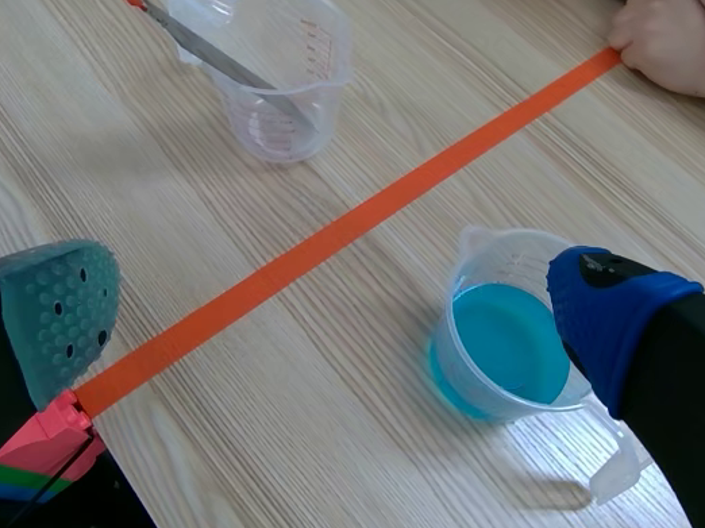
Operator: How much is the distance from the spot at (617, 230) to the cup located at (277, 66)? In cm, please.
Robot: 27.9 cm
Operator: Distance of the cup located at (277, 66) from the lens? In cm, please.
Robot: 38.7 cm
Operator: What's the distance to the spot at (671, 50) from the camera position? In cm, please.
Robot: 42.1 cm
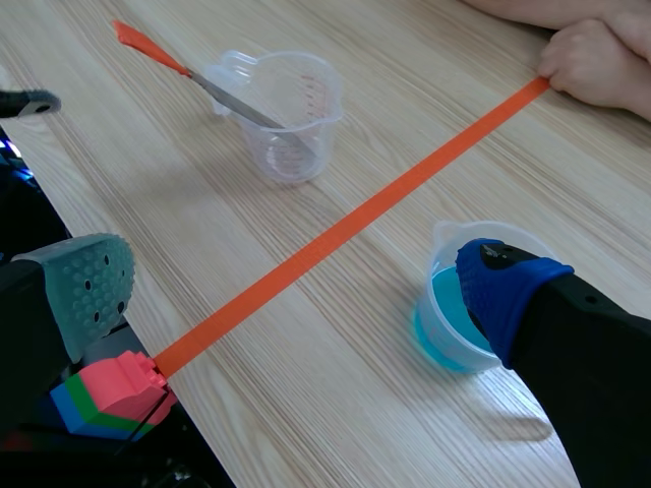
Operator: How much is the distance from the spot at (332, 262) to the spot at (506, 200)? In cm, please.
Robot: 18.1 cm
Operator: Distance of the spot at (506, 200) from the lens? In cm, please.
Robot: 38.1 cm
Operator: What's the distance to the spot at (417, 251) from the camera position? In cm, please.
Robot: 35.1 cm
